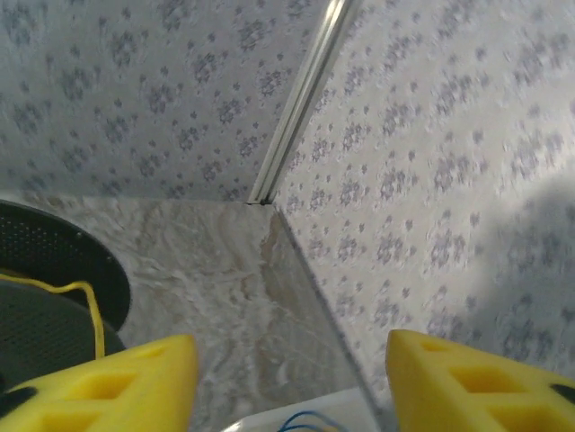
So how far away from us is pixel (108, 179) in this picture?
About 62.0 centimetres from the camera.
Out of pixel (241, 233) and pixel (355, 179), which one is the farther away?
Looks like pixel (241, 233).
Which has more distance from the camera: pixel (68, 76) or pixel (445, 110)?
Pixel (68, 76) is further.
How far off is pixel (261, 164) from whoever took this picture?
Its depth is about 72.4 centimetres.
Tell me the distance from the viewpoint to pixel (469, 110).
The depth is 37.7 centimetres.
